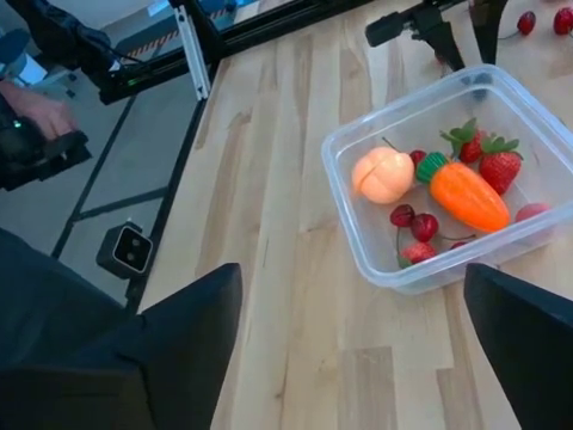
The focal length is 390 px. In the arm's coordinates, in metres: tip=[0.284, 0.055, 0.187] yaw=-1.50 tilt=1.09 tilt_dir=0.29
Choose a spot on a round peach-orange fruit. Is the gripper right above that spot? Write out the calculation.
Round peach-orange fruit: at (382, 176)
Spot straight below the gripper: (461, 420)
Offset right in the image ≈ -0.023 m
Offset up in the image ≈ 0.184 m
Image right, in the arm's axes = (cos(yaw), sin(yaw)) = (cos(-1.50), sin(-1.50)) = (0.071, -0.997)
Image up, in the arm's axes = (-sin(yaw), cos(yaw)) = (0.997, 0.071)
Move = offset right × image right + offset up × image up = -0.023 × (0.071, -0.997) + 0.184 × (0.997, 0.071) = (0.182, 0.036) m
Target = tip + move = (0.284, 0.055) + (0.182, 0.036) = (0.466, 0.091) m
Length of the move = √(0.182² + 0.036²) = 0.186 m
Lined up (within 0.02 m)? 0.186 ≥ 0.02, so no
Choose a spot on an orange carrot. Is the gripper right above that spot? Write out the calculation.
Orange carrot: at (468, 196)
Spot straight below the gripper: (461, 420)
Offset right in the image ≈ 0.041 m
Offset up in the image ≈ 0.148 m
Image right, in the arm's axes = (cos(yaw), sin(yaw)) = (cos(-1.50), sin(-1.50)) = (0.071, -0.997)
Image up, in the arm's axes = (-sin(yaw), cos(yaw)) = (0.997, 0.071)
Move = offset right × image right + offset up × image up = 0.041 × (0.071, -0.997) + 0.148 × (0.997, 0.071) = (0.150, -0.030) m
Target = tip + move = (0.284, 0.055) + (0.150, -0.030) = (0.434, 0.025) m
Length of the move = √(0.150² + (-0.030)²) = 0.153 m
Lined up (within 0.02 m)? 0.153 ≥ 0.02, so no
